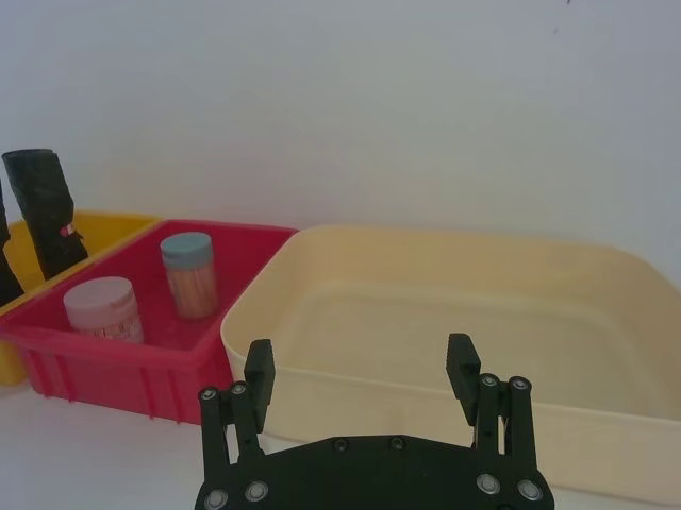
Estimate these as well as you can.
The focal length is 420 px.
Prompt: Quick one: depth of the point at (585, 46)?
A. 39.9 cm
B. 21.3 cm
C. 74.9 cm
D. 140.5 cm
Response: A

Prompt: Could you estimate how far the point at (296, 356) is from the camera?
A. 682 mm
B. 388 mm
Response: B

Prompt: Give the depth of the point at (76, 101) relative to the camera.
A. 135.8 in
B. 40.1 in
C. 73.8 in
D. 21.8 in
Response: D

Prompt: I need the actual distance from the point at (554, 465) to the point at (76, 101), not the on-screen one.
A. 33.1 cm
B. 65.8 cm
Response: B

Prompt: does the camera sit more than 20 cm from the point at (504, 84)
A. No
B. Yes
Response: B

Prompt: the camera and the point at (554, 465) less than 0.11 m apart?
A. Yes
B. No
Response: B

